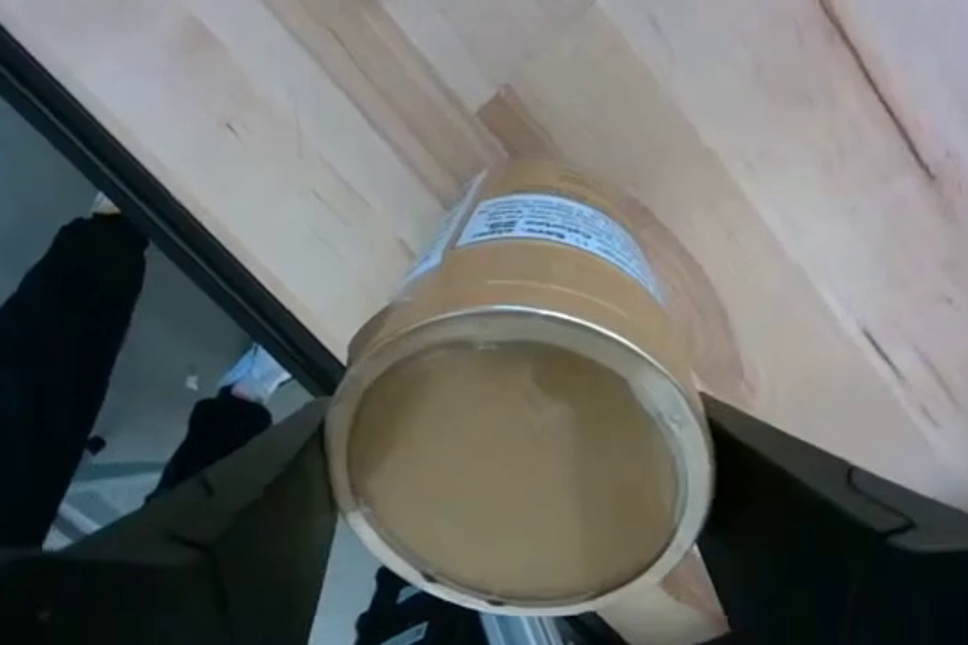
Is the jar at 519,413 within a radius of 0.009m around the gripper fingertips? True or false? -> False
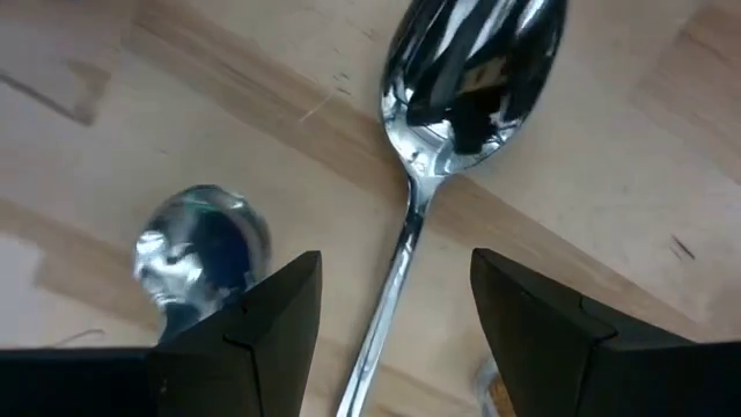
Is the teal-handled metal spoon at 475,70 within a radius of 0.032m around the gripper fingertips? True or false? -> False
